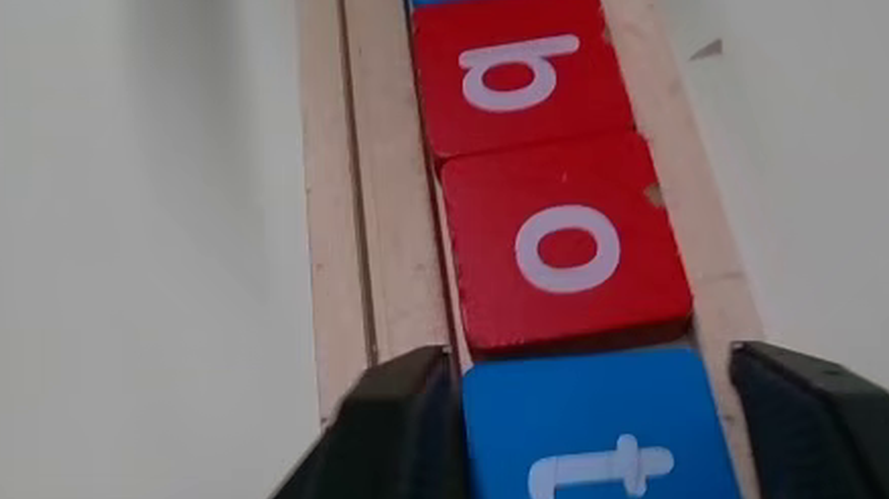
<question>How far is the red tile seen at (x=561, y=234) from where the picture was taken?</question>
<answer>about 106 millimeters</answer>
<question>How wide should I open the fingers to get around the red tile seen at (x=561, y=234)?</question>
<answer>about 29 millimeters</answer>
